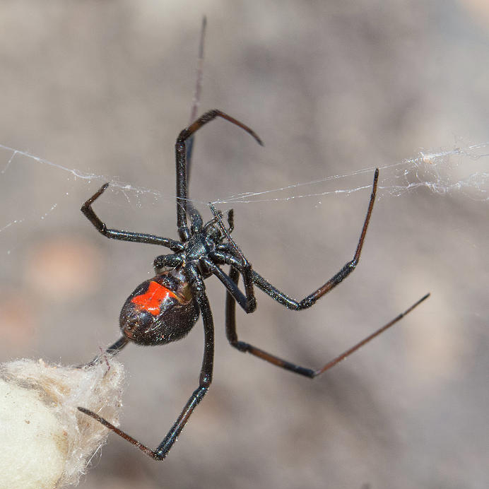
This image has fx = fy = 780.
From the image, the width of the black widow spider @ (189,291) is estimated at 3.3 centimeters.
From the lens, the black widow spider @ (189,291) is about 8.1 centimeters away.
